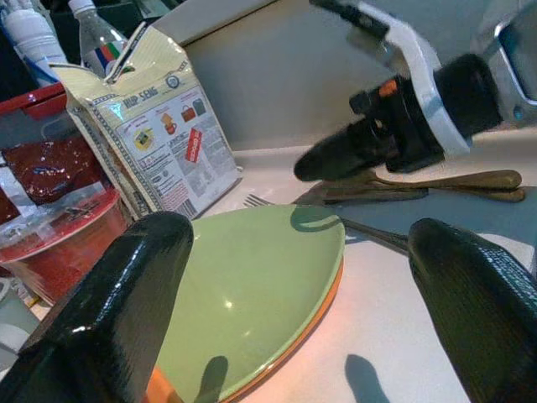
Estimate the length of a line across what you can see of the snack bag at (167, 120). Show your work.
Actual size ≈ 15.2 cm
Edges: (96, 154), (208, 101)
Apparent size = √((208 - 96)² + (154 - 101)²) = 124 px
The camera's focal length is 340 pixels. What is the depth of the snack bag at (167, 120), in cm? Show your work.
Distance = focal length · actual size / apparent size = 340 · 15.2 / 124 = 41.7 cm
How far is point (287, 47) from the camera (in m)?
0.369
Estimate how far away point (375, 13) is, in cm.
21.1
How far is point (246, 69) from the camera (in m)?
0.421
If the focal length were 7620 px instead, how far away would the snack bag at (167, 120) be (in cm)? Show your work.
Distance = focal length · actual size / apparent size = 7620 · 15.2 / 124 = 934.1 cm
